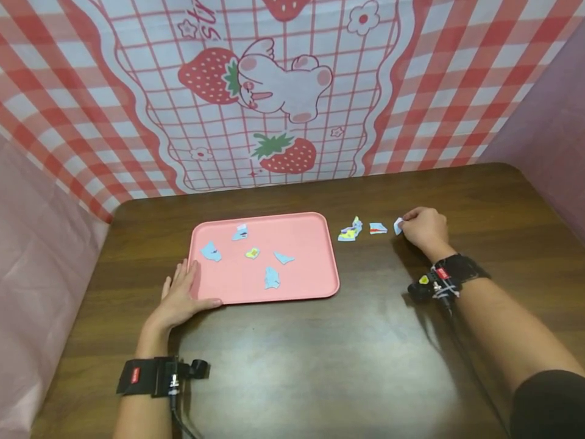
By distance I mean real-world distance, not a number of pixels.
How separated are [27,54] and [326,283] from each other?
64.3 cm

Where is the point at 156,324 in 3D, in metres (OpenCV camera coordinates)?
(-0.221, 0.189, 0.461)

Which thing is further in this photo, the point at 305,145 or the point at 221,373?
the point at 305,145

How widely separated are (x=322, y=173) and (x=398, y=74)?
11.08 inches

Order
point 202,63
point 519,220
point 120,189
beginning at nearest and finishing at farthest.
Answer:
1. point 202,63
2. point 519,220
3. point 120,189

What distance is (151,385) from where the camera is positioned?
416mm

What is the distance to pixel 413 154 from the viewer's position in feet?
2.357

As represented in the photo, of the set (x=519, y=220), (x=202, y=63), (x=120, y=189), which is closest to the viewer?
(x=202, y=63)

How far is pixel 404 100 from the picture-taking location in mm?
583

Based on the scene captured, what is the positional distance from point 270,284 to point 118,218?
441mm

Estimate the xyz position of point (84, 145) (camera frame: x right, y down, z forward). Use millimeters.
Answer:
(-428, -170, 570)

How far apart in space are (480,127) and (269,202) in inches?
19.34

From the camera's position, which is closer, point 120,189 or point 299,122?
point 299,122

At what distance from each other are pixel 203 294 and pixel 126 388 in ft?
0.695

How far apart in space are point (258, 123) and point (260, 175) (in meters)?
0.173

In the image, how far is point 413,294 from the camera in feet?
1.774

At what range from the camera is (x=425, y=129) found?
25.89 inches

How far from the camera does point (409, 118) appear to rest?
62.7cm

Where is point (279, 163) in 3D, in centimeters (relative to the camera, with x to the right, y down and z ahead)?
(-3.3, -14.4, 68.3)

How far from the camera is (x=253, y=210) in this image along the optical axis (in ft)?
2.384

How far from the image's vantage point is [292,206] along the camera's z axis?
2.353 ft

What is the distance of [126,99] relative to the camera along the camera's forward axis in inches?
19.26

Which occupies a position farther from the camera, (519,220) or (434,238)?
(519,220)
